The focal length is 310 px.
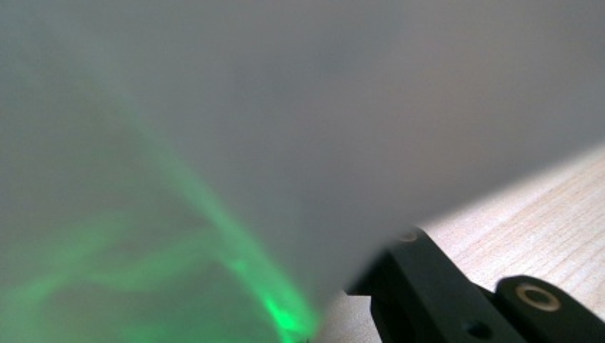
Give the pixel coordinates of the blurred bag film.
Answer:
(213, 143)

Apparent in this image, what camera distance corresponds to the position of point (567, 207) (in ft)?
0.423

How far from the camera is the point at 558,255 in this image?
12.1cm

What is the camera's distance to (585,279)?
11.7 cm

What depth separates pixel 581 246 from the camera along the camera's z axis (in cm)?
12.2

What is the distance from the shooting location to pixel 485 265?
0.117 meters

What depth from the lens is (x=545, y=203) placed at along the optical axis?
12.9 centimetres

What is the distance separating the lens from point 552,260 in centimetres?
12.0
